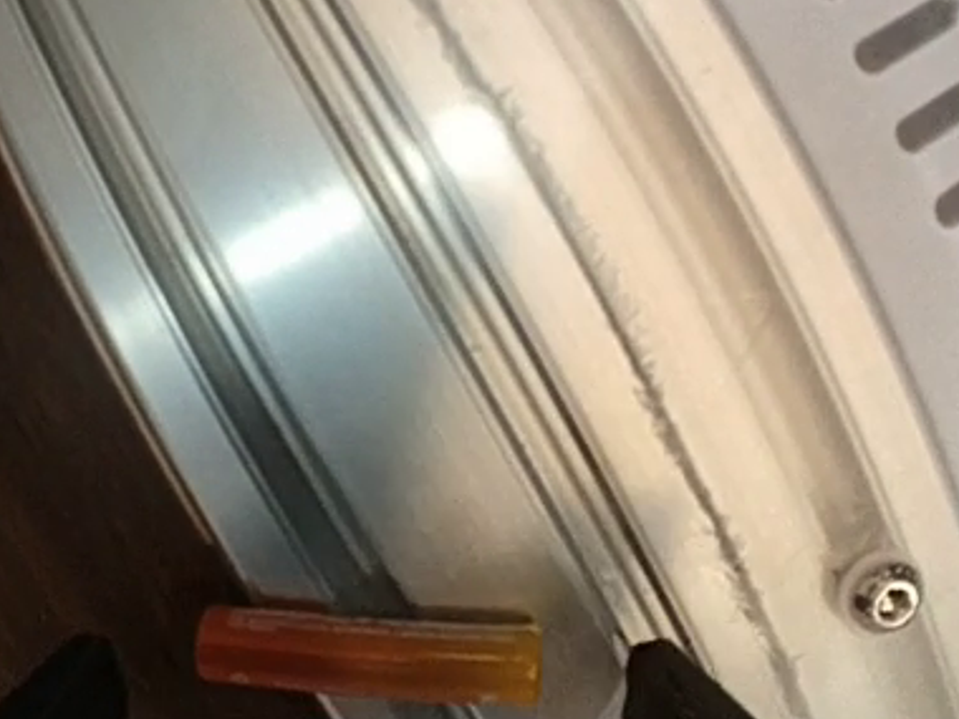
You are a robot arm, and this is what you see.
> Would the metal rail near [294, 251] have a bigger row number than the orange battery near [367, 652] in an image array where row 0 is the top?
no
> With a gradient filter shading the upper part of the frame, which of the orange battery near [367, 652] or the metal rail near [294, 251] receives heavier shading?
the metal rail
